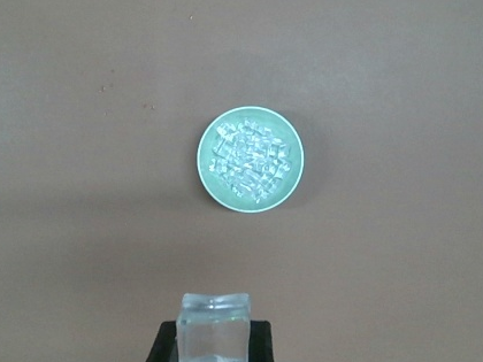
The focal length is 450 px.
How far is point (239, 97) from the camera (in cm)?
60.1
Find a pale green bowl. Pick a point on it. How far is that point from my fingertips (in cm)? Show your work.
Where the fingertips would meet: at (214, 345), depth ~ 16.4 cm
Pale green bowl: at (266, 117), depth ~ 57.3 cm
Forward = object depth - fingertip depth = 57.3 - 16.4 = 40.9 cm
Right of the fingertips ~ 3.9 cm
Down from the fingertips ~ -14.4 cm
Straight-line distance = sqrt(forward**2 + right**2 + down**2) = sqrt(40.9**2 + 3.9**2 + (-14.4)**2) = 43.5 cm
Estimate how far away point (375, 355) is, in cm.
65.3
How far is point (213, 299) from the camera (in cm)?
16.3
